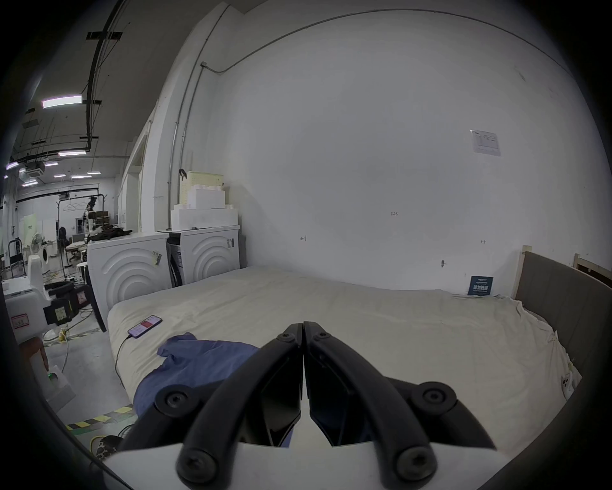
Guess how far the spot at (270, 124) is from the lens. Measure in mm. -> Roughly 1363 millimeters.
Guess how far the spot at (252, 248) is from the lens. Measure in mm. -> Roughly 1630 millimeters.
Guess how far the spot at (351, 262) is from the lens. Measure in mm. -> Roughly 1191 millimeters.
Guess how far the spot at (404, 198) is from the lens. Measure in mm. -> Roughly 976 millimeters.
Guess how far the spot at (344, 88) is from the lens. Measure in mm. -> Roughly 1009 millimeters.
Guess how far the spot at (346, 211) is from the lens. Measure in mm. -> Roughly 1168 millimeters.
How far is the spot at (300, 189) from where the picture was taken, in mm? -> Approximately 1313 millimeters.
